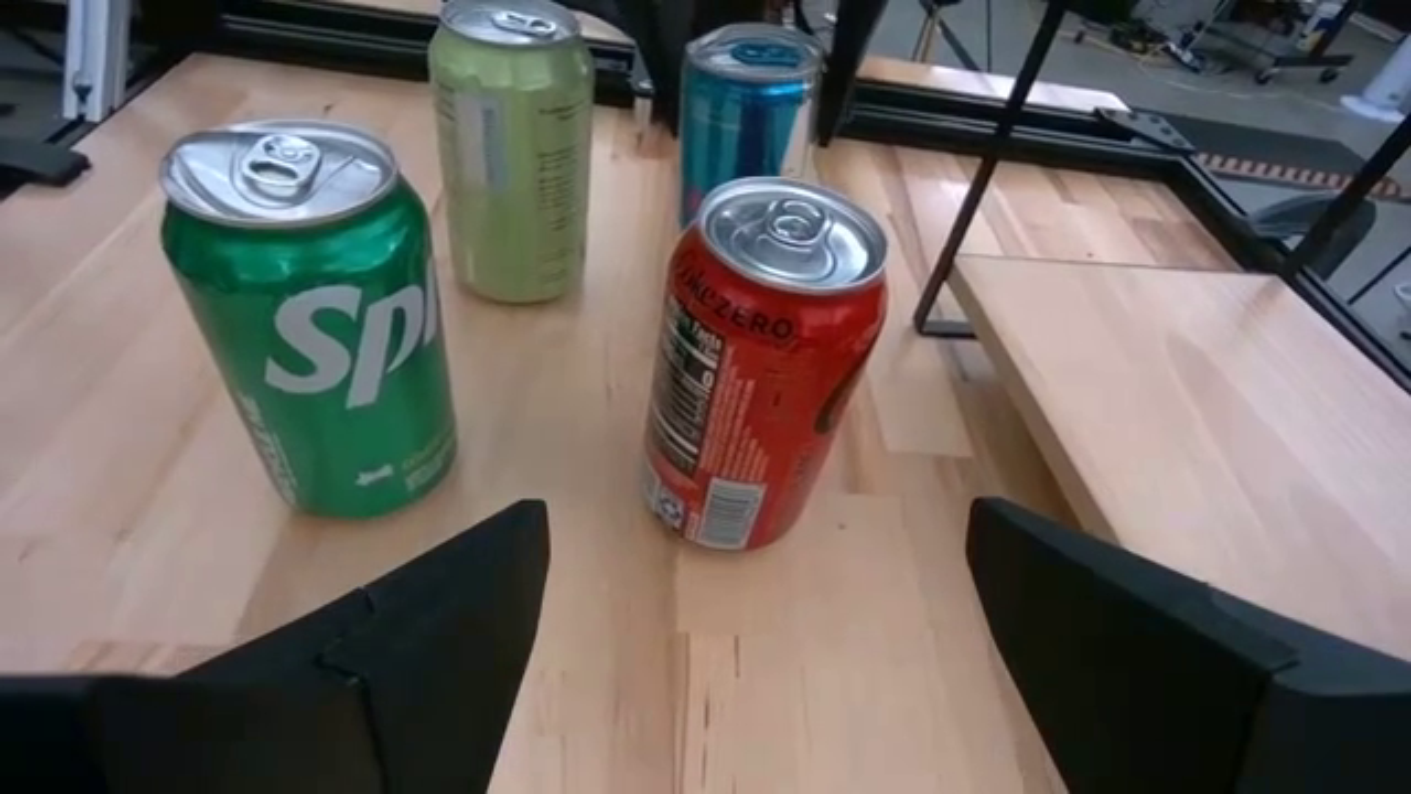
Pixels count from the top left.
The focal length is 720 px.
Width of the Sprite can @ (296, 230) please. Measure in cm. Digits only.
6.4
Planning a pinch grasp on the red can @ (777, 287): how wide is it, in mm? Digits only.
58
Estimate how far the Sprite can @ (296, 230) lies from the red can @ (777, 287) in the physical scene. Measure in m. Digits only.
0.120
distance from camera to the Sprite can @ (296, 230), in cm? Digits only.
17.5
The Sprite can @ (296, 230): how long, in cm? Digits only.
12.6
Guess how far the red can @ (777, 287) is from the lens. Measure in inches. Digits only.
7.2
